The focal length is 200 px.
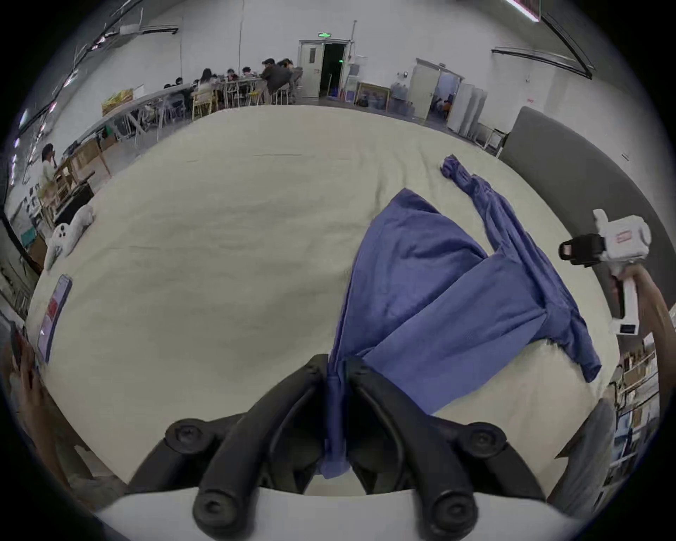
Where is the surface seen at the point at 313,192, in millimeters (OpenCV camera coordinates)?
(-38, -122, 290)

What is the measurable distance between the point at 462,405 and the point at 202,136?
35.78 inches

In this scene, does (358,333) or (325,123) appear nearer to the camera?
(358,333)

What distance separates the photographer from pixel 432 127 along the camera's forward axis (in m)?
4.377

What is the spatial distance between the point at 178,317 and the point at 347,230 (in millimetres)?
215

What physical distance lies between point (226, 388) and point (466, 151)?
116.4 cm

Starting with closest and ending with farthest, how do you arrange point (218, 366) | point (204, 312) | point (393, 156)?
point (218, 366)
point (204, 312)
point (393, 156)

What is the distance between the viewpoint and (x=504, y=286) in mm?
214

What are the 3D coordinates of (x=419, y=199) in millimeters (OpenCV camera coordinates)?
(134, -117, 298)

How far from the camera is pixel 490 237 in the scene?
0.292 m

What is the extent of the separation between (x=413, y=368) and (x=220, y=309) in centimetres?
18.2

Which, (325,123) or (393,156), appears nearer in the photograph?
(393,156)

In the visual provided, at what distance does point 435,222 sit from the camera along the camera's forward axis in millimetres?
269

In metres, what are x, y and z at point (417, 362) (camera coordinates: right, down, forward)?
(0.069, 0.079, 0.154)

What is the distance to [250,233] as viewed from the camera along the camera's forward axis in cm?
22.4

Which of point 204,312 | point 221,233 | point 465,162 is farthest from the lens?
point 465,162

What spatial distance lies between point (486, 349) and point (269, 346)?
21.2cm

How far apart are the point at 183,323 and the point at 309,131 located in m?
0.591

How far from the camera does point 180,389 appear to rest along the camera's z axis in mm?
115

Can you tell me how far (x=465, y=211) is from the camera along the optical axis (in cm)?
33.0

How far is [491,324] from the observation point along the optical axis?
0.602ft

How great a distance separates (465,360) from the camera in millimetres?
156
